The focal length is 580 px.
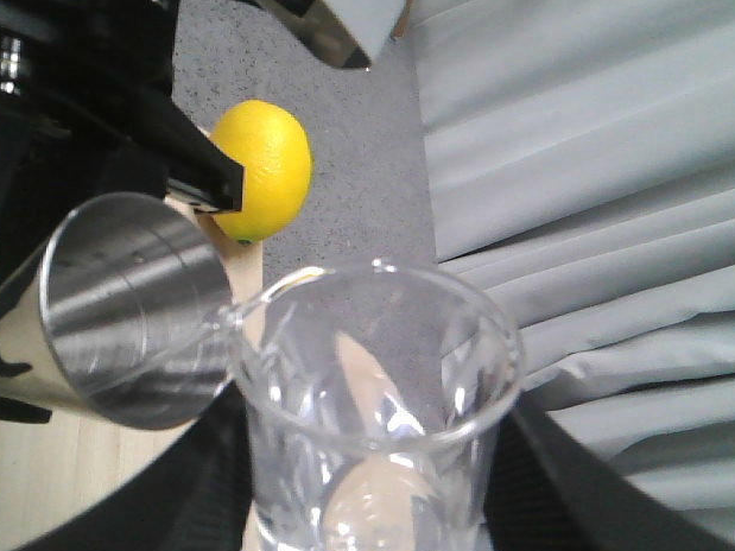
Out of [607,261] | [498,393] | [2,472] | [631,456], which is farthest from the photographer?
[607,261]

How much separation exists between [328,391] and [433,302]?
0.028 meters

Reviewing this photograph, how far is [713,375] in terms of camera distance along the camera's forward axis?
1.678 feet

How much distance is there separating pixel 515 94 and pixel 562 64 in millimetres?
65

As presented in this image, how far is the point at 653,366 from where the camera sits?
1.723ft

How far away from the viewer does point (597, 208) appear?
64.9cm

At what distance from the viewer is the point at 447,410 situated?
120 millimetres

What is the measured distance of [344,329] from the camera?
11.7cm

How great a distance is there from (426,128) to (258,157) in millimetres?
513

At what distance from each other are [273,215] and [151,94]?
0.565ft

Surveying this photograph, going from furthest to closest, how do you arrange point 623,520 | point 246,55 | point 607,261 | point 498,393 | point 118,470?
1. point 607,261
2. point 246,55
3. point 118,470
4. point 498,393
5. point 623,520

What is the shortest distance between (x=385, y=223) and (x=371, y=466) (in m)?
0.541

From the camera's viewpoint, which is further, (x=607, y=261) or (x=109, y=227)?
(x=607, y=261)

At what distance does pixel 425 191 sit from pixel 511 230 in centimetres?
12.2

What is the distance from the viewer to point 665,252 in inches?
21.91

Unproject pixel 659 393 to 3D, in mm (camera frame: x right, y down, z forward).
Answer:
(263, 106, 527)

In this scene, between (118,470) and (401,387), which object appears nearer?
(401,387)

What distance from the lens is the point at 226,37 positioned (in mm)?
456

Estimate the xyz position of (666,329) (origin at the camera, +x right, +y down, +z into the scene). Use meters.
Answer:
(0.274, 0.049, 0.534)

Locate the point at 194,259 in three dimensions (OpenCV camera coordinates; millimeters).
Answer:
(-38, -4, 127)

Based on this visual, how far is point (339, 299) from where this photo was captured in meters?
0.114

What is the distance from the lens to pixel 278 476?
89 mm

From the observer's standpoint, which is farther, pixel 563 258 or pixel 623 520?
pixel 563 258
